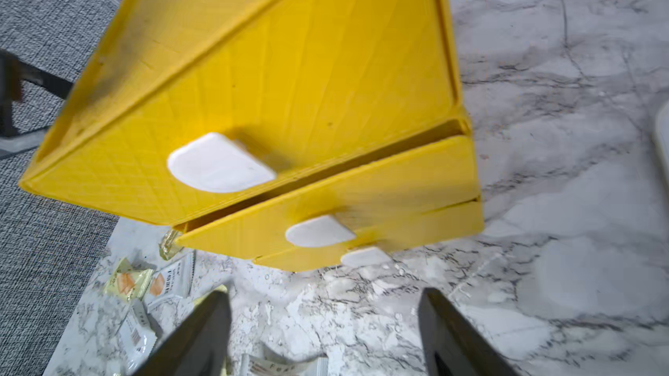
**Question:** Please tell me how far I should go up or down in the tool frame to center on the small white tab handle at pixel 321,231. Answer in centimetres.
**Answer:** Down 2.2 cm.

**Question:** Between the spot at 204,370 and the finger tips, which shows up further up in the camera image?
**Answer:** The finger tips.

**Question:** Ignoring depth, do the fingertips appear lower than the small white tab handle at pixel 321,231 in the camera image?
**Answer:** Yes.

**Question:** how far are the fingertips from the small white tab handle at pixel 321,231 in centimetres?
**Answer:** 6.7 cm.

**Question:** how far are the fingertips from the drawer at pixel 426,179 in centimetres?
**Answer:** 7.6 cm.

